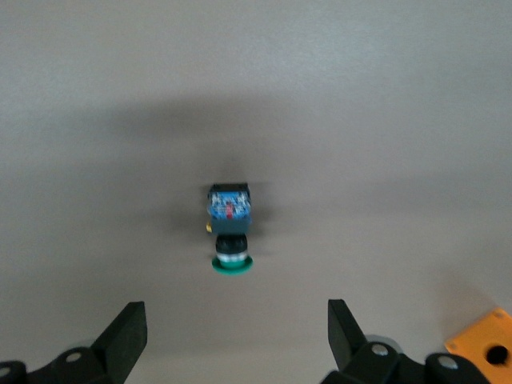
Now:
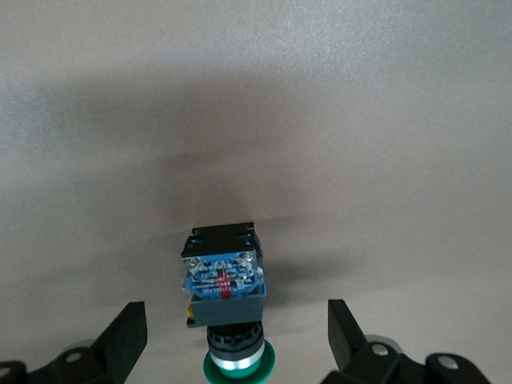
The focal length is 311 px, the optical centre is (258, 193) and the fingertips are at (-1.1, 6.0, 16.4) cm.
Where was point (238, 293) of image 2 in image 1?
[236, 217]
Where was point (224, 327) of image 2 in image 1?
[226, 235]
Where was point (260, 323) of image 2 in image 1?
[245, 237]
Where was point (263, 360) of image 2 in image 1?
[246, 262]
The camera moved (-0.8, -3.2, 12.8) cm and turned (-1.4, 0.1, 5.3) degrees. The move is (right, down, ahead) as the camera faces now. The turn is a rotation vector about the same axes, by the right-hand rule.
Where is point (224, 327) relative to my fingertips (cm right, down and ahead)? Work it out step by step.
Same point in image 1: (226, 235)
Lens distortion: small
Corrected for the turn = (226, 235) rotated by (1.4, -0.1, -5.3) degrees = (229, 230)
Disparity in y = 230 − 327 = -97 px
Pixels from centre = 230 − 193 = 37 px
Depth = (focal length × move down − pixels from centre × move ahead) / disparity = (311 × (-3.2) − 37 × 12.8) / (-97) = (-995.2 − 473.6) / (-97) = -1468.8 / (-97) = 15.1 cm
Right of the camera = (x − centre x) × depth / focal length = (224 − 258) × 15.1 / 311 = -1.7 cm
Down from the camera = (y − centre y) × depth / focal length = (327 − 193) × 15.1 / 311 = 6.5 cm
Offset = (right, down, depth) − fingertips = (-1.7, 6.5, 15.1) − (-1.1, 6.0, 16.4) = (-0.6, 0.5, -1.3) cm
Between the fingers? yes
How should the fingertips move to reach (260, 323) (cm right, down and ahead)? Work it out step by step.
Same point in image 1: (245, 237)
Lens distortion: small
Corrected for the turn = (245, 237) rotated by (1.4, -0.1, -5.3) degrees = (248, 230)
Disparity in y = 230 − 323 = -93 px
Pixels from centre = 230 − 193 = 37 px
Depth = (focal length × move down − pixels from centre × move ahead) / disparity = (311 × (-3.2) − 37 × 12.8) / (-93) = (-995.2 − 473.6) / (-93) = -1468.8 / (-93) = 15.8 cm
Right of the camera = (x − centre x) × depth / focal length = (260 − 258) × 15.8 / 311 = 0.1 cm
Down from the camera = (y − centre y) × depth / focal length = (323 − 193) × 15.8 / 311 = 6.6 cm
Offset = (right, down, depth) − fingertips = (0.1, 6.6, 15.8) − (-1.1, 6.0, 16.4) = (1.2, 0.6, -0.6) cm
Between the fingers? yes
